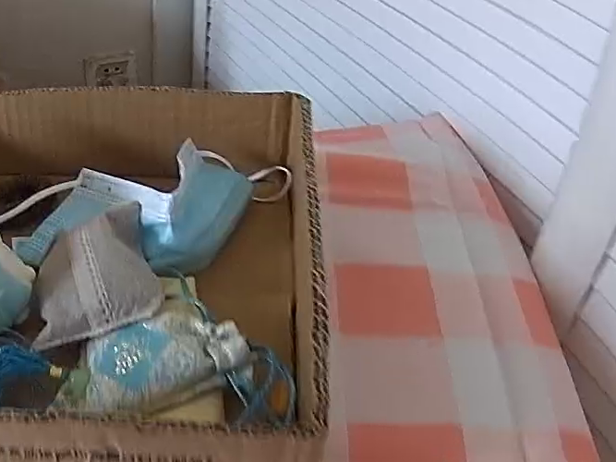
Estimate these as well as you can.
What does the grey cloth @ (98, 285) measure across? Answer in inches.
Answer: 2in
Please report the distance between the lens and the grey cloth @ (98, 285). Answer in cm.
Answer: 31cm
